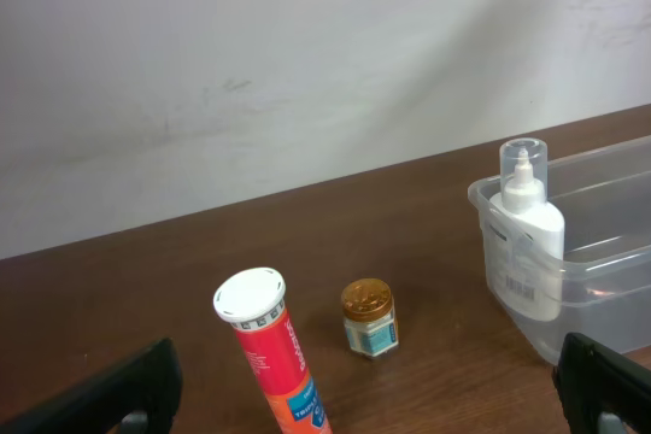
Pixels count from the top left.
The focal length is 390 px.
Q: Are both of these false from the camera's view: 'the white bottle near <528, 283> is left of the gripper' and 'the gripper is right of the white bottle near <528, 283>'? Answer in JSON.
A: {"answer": "yes"}
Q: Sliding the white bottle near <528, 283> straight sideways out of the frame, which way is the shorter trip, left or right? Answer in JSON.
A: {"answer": "right"}
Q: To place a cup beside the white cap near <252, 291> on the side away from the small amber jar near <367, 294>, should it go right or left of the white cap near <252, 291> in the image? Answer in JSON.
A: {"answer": "left"}
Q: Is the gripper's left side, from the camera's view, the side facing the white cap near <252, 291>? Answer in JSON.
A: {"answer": "yes"}
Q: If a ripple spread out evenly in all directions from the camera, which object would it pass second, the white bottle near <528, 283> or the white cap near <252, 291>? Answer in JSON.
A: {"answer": "the white bottle"}
